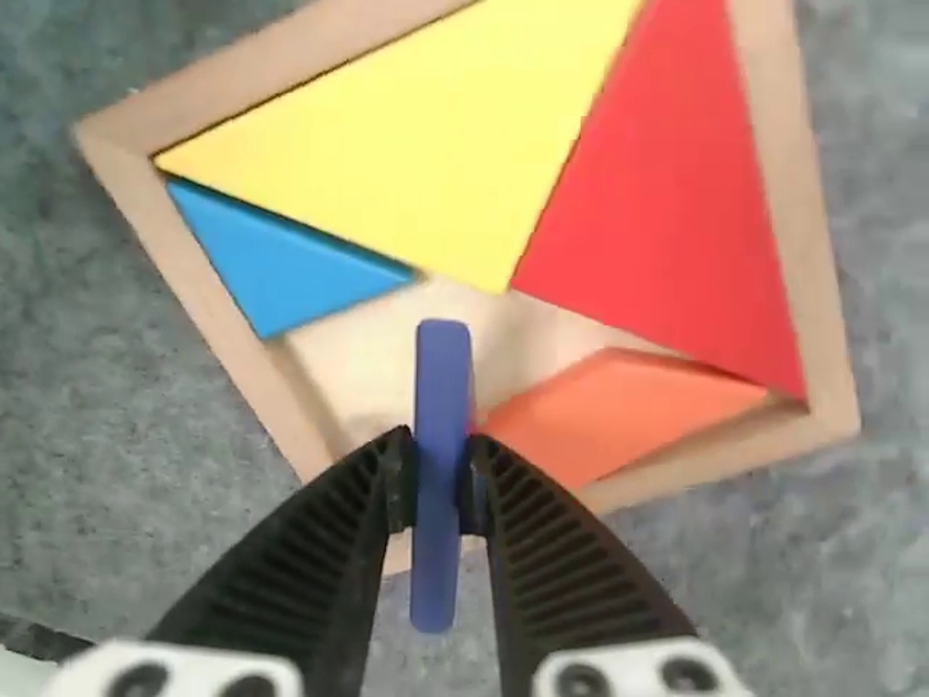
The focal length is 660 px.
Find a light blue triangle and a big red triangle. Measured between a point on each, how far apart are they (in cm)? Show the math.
Light blue triangle: at (269, 262), depth ≈ 13.4 cm
Big red triangle: at (666, 218), depth ≈ 12.9 cm
Difference in the image plane ≈ 8.0 cm
Depth difference = 13.4 - 12.9 = 0.5 cm
Total distance = √(difference in the image plane² + depth difference²) = √(8.0² + 0.5²) = 8.0 cm
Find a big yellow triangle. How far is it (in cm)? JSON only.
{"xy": [423, 145], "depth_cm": 12.2}
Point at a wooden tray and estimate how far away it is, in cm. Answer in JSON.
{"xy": [219, 291], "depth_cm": 13.7}
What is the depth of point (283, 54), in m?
0.117
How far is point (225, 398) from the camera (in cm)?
15.9
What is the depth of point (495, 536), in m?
0.100
